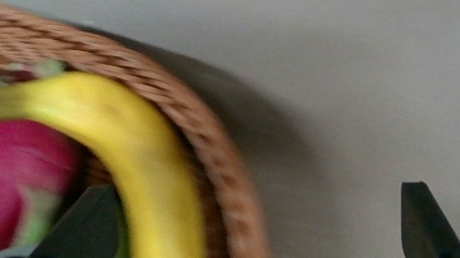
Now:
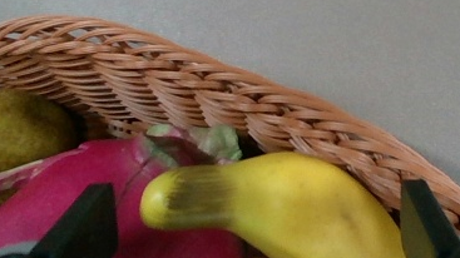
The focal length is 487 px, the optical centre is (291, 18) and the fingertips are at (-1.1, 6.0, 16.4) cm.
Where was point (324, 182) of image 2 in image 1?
[93, 87]
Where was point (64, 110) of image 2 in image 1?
out of view
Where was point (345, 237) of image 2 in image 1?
[108, 119]
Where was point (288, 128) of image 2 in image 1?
[85, 57]
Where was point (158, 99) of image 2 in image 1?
[14, 46]
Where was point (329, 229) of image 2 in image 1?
[97, 115]
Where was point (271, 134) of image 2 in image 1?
[81, 62]
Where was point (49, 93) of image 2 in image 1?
out of view
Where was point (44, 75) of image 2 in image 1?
out of view
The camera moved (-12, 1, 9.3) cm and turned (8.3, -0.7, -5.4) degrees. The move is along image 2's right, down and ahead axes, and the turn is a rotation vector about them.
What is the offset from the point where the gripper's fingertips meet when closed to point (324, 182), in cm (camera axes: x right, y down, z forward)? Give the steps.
Same point in image 1: (93, 87)
Lens distortion: small
With the camera's turn undone = (93, 87) rotated by (-8.3, 0.7, 5.4) degrees = (85, 141)
Disparity in x = 85 - 324 = -239 px
Pixels from centre = 85 - 291 = -206 px
Depth = (focal length * move right - pixels from centre * move ahead) / disparity = (487 * (-12) - (-206) * 9.3) / (-239) = (-5844 - (-1915.8)) / (-239) = -3928.2 / (-239) = 16.4 cm
Right of the camera = (x - centre x) * depth / focal length = (324 - 291) * 16.4 / 487 = 1.1 cm
Down from the camera = (y - centre y) * depth / focal length = (182 - 18) * 16.4 / 487 = 5.5 cm
From the fingertips = (right, down, depth) - fingertips = (1.1, 5.5, 16.4) - (-1.1, 6.0, 16.4) = (2.2, -0.5, 0.0) cm
Would closing now pinch that exact spot? maybe
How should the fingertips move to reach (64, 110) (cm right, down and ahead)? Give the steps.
Same point in image 1: out of view, so can't triangulate
Depth by eye ≈ 23.6 cm
Right of the camera = (x - centre x) * depth / focal length = (64 - 291) * 23.6 / 487 = -11.0 cm
Down from the camera = (y - centre y) * depth / focal length = (110 - 18) * 23.6 / 487 = 4.5 cm
From the fingertips = (right, down, depth) - fingertips = (-11.0, 4.5, 23.6) - (-1.1, 6.0, 16.4) = (-9.9, -1.5, 7.2) cm
Would closing now pinch that exact spot? no
